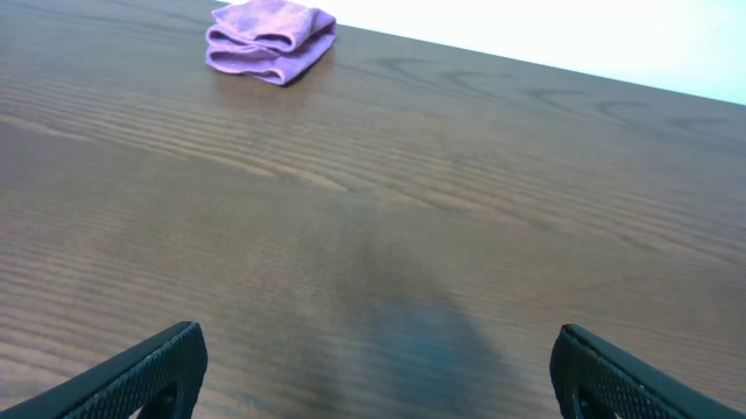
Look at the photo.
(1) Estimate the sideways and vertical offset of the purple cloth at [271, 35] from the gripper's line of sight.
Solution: 11.3 centimetres to the left and 6.3 centimetres up.
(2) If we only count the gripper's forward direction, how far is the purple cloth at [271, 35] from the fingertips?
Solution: 37.3 centimetres in the pointing direction.
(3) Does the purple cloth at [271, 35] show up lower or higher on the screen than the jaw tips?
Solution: In the picture, the purple cloth at [271, 35] appears higher than the jaw tips.
